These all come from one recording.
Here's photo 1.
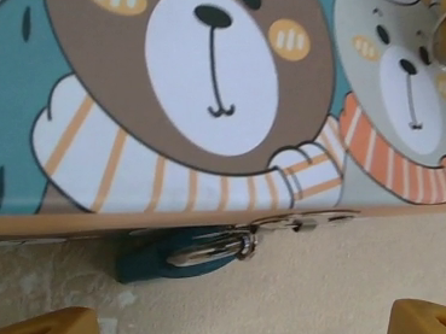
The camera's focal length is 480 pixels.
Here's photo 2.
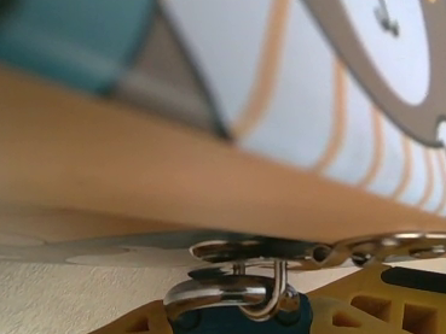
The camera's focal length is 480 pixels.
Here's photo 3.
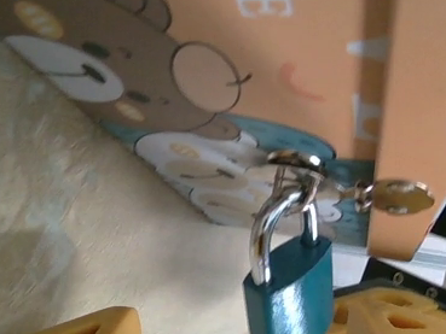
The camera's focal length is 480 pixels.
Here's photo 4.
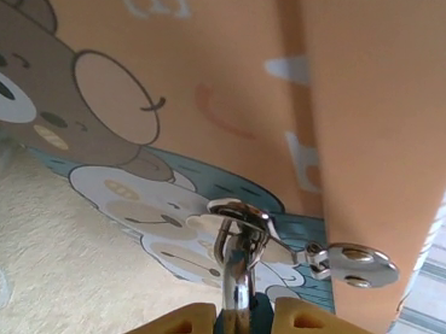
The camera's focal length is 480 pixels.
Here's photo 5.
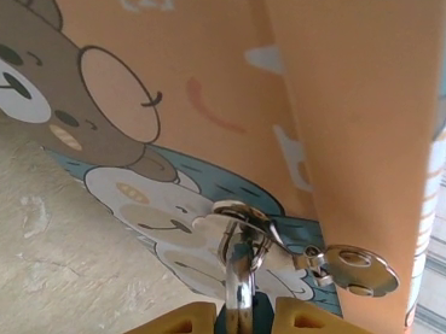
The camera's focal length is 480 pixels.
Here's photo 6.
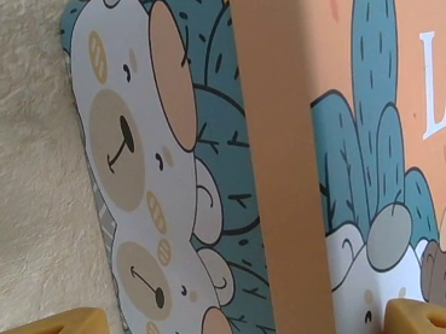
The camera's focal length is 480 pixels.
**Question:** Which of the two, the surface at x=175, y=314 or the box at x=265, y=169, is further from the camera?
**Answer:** surface at x=175, y=314

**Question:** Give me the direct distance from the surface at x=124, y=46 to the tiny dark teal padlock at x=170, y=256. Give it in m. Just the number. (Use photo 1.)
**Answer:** 0.060

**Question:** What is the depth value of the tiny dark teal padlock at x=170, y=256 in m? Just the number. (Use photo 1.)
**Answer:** 0.112

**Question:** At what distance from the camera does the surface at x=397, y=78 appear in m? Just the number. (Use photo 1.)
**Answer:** 0.095

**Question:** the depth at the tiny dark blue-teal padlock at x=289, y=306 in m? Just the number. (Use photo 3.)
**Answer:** 0.099

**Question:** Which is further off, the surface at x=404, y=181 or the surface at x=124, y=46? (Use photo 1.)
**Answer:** surface at x=404, y=181

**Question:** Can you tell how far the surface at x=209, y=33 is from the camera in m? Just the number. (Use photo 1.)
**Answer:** 0.073

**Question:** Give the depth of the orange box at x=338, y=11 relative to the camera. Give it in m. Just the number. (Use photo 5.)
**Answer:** 0.043

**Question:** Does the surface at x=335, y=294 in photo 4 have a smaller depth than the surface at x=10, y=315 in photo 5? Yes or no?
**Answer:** yes

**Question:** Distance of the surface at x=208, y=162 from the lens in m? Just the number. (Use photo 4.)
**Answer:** 0.070

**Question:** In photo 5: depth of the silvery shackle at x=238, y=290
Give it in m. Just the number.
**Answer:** 0.081

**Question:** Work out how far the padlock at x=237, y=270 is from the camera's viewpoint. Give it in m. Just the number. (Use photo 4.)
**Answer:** 0.078

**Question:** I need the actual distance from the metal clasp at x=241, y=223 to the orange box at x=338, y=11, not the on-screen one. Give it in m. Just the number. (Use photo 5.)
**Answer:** 0.052

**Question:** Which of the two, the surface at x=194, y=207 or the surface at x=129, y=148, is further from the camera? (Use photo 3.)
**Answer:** surface at x=194, y=207

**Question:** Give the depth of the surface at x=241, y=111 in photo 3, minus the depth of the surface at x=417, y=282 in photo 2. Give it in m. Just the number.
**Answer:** -0.047

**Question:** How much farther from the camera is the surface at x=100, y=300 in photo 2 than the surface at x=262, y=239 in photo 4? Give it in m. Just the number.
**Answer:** 0.052

